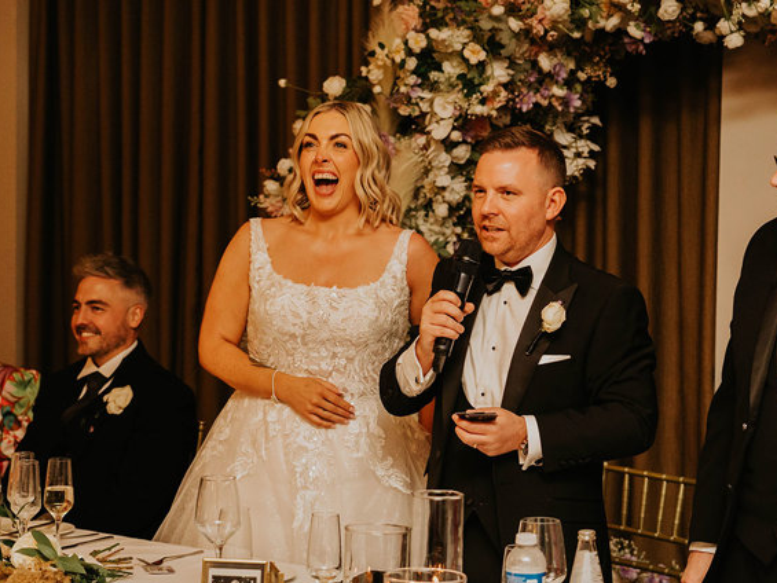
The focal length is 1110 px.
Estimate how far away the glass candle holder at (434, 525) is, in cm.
192.1
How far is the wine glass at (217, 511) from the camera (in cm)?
205.7
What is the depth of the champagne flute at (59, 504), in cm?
252.9
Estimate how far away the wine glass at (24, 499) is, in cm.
253.1
